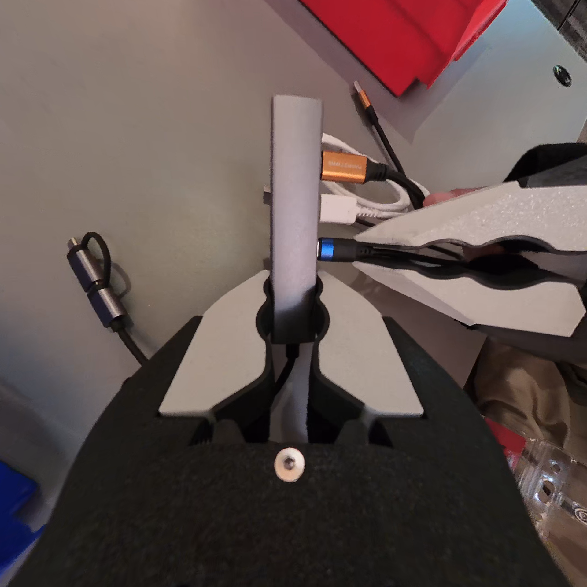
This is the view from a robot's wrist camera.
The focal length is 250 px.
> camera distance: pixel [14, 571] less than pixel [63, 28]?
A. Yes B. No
A. Yes
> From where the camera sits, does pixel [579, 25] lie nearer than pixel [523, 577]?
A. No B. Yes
A. No
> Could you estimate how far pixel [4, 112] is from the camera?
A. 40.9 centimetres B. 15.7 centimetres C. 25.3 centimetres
B. 15.7 centimetres
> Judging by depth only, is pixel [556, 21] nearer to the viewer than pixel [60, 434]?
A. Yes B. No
B. No
